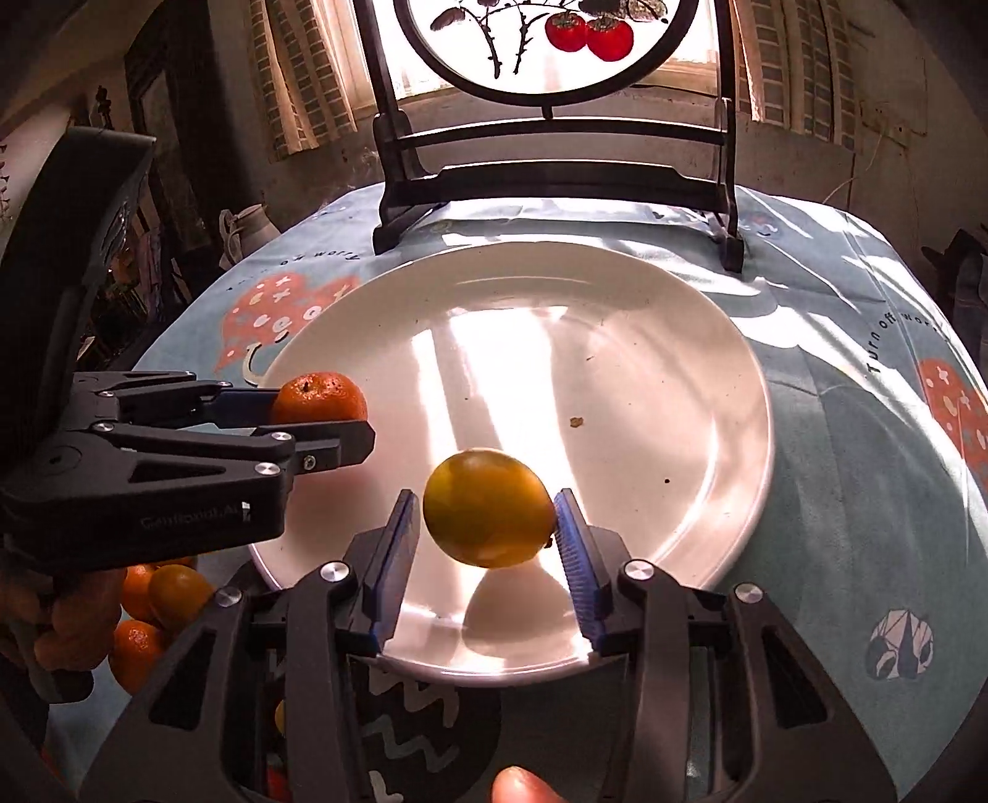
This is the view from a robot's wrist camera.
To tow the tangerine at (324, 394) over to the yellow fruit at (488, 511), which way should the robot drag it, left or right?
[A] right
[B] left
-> A
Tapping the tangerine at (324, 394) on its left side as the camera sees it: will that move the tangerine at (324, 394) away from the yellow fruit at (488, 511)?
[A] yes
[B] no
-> B
